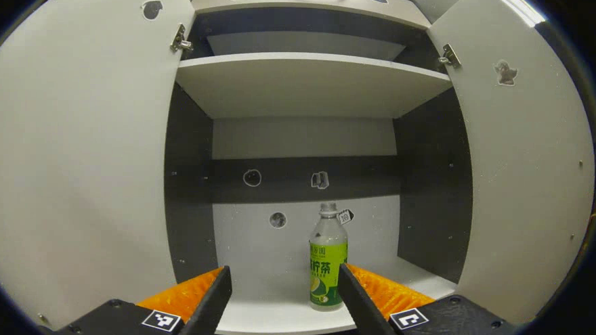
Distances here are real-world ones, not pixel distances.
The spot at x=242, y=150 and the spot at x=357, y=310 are 453 millimetres apart.
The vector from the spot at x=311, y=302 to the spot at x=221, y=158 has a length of 397 millimetres.
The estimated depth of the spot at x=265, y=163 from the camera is 502 millimetres.
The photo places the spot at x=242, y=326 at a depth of 242 millimetres.
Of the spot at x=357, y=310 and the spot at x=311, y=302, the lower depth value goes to the spot at x=357, y=310.
